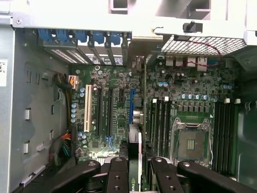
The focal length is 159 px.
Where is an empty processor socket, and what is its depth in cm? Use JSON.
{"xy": [192, 140], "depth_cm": 30.1}
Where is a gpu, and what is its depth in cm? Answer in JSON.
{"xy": [134, 140], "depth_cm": 13.7}
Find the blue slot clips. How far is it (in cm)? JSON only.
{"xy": [94, 38], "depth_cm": 18.0}
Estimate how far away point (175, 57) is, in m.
0.284
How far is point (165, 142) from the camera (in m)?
0.301
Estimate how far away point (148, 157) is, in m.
0.117
